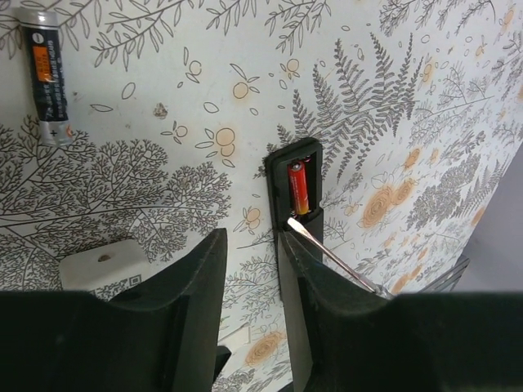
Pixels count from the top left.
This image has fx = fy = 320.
- How far does the arm still need to advance before the fingertips are even with the red-orange battery at (297, 169), in mm? Format: JSON
- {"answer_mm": 53}
- How far does the arm still need to advance before the fingertips are even with the dark battery at (41, 28), in mm? Format: JSON
- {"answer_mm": 18}
- how far left-right is the dark battery at (41, 28) relative to the hand
Measure in mm. Format: JSON Use signs: + is right.
- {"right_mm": -63}
